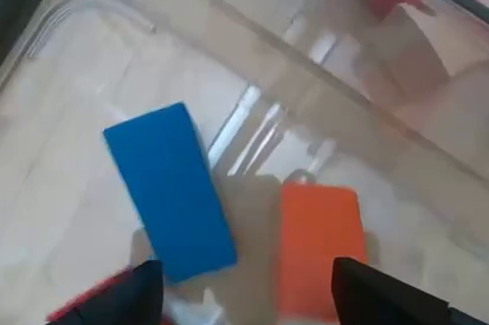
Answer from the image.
Taking horizontal pixel position as a number rising toward the right, does the blue block at [154, 143] score lower than the orange block at [322, 229]?
a. yes b. no
a
After exchanging the two side halves of this picture, would the left half contain the blue block at [154, 143]?
a. no b. yes
a
